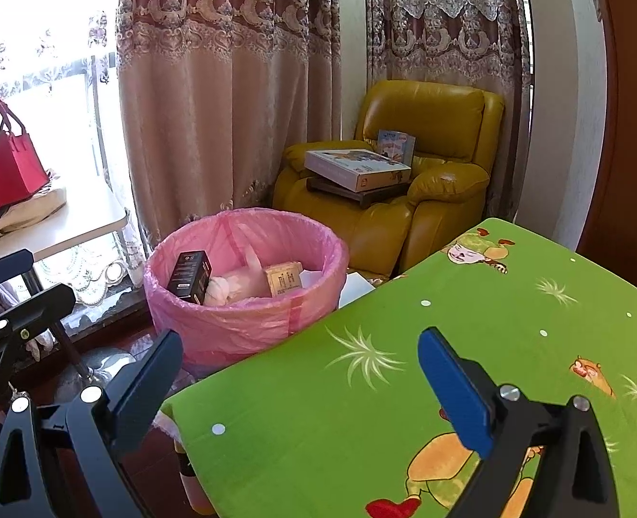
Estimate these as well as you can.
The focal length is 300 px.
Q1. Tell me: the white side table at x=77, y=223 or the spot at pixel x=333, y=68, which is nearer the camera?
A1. the white side table at x=77, y=223

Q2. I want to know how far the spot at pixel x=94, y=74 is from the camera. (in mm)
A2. about 726 mm

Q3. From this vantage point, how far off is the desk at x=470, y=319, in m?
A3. about 0.279 m

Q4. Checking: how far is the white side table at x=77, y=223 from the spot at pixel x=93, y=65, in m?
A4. about 0.802 m

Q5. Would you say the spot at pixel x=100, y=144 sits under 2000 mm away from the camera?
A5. yes

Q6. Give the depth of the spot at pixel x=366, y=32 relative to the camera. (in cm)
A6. about 150.0 cm

